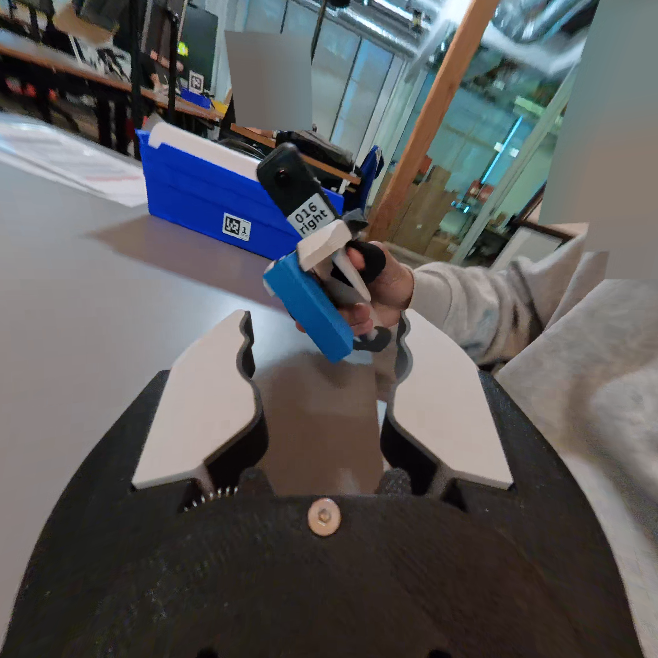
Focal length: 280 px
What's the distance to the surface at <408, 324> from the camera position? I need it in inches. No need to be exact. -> 4 inches
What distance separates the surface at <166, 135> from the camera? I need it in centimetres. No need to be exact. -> 37 centimetres
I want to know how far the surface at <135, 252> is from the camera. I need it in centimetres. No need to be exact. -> 32 centimetres
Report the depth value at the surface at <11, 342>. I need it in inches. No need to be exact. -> 7 inches
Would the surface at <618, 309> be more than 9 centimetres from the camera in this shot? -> Yes
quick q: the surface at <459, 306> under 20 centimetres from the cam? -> No
